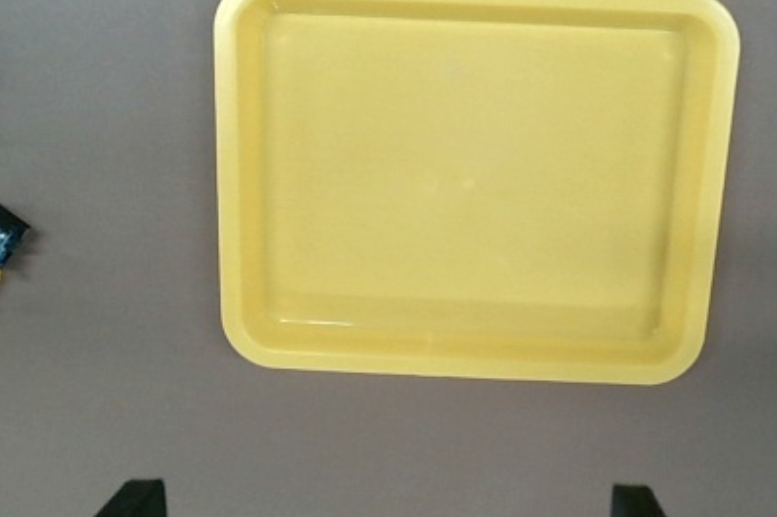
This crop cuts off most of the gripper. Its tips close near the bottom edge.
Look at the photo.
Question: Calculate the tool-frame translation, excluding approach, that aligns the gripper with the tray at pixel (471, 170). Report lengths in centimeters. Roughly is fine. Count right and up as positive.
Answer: [3, 6]

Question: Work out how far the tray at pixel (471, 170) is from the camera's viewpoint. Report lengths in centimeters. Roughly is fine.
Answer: 52

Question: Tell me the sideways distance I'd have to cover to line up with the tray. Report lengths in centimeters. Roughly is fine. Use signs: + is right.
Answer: 3

